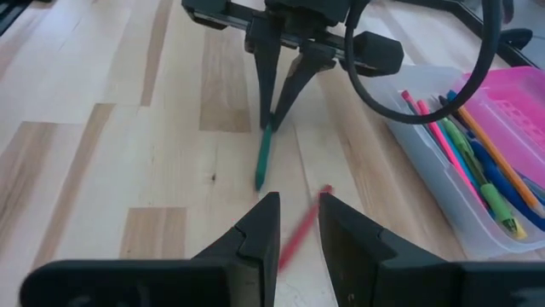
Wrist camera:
Operator: A person facing the same way as the camera: which side of the pink pencil at <421, 105> is the red pencil at <292, 246> on for them, left or right?
Robot: left
Operator: Scanning the photo from the right edge inward, does the pink pencil at <421, 105> show up earlier than the red pencil at <292, 246>?
Robot: yes
Operator: With equal real widths, which would appear narrower in the image: the red pencil at <292, 246> or the pink pencil at <421, 105>?
Robot: the pink pencil
